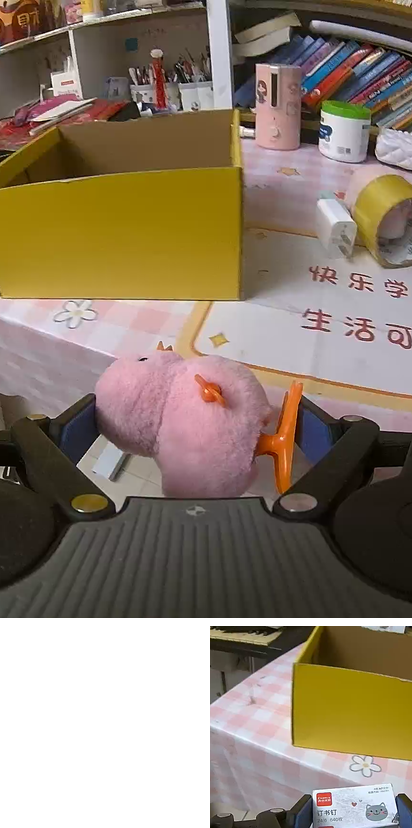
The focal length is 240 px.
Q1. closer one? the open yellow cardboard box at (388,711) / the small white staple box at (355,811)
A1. the small white staple box

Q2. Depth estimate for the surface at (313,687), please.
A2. 26.5cm

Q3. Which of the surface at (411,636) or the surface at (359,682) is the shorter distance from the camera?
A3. the surface at (359,682)

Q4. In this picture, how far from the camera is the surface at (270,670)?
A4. 49.9cm

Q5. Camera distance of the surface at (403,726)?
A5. 27.9cm

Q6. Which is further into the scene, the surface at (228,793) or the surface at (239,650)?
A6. the surface at (239,650)

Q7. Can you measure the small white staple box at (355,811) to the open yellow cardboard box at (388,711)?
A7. 16.3cm

